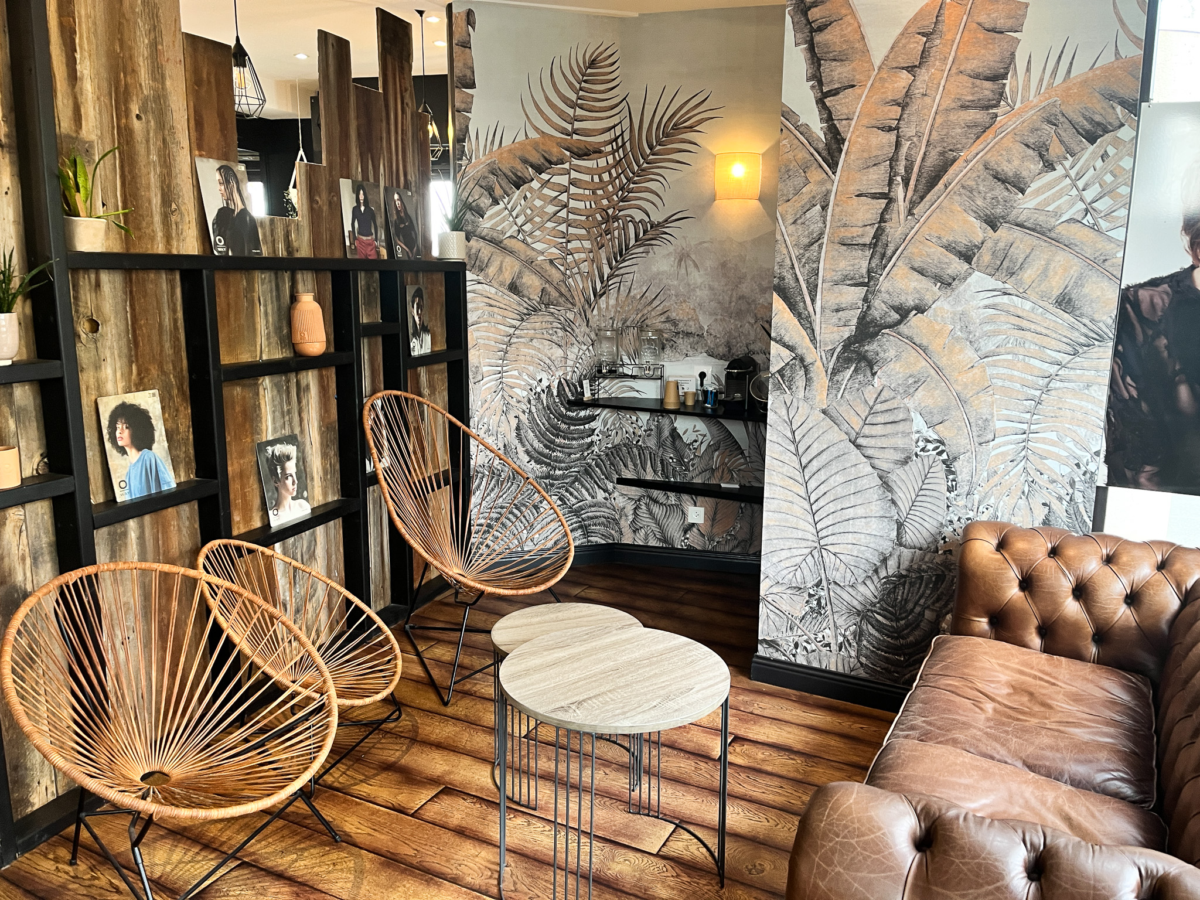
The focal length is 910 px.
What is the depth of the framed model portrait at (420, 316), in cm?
394.5
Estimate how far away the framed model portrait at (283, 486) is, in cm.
323.4
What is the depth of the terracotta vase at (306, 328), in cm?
321.3
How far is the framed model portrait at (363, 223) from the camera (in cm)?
360.0
